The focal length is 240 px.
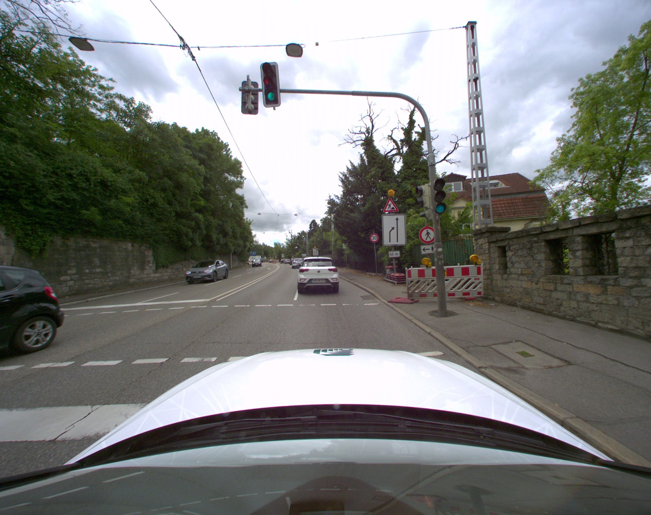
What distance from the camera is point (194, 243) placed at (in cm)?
2181

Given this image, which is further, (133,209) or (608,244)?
(133,209)

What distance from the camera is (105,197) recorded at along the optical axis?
12.9m

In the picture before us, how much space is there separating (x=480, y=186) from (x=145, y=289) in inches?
685

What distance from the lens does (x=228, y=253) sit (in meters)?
36.0

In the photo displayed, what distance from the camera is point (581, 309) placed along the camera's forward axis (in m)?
4.43

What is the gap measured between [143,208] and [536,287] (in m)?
19.9

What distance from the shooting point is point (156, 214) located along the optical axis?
16.8 meters

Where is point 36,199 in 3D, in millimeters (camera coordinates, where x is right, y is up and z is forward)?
(-11867, 2270, 9859)

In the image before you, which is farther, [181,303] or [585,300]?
[181,303]

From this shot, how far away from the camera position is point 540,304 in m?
5.28

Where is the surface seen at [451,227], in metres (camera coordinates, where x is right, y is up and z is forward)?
(6.50, 1.51, 13.03)

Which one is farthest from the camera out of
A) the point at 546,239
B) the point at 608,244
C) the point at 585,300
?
the point at 546,239

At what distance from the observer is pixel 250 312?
6.74m

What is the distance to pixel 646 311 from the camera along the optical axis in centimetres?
351

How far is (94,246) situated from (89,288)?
10490 millimetres

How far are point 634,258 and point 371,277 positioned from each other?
12248mm

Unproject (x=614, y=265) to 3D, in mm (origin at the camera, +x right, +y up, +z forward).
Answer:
(4564, -156, 3904)

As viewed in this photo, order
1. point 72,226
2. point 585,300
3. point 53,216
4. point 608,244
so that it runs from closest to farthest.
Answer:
point 608,244 < point 585,300 < point 53,216 < point 72,226

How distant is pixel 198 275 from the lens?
1735 centimetres

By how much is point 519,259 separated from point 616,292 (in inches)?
78.8

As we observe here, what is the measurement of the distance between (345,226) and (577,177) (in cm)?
1294

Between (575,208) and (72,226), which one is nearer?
(575,208)
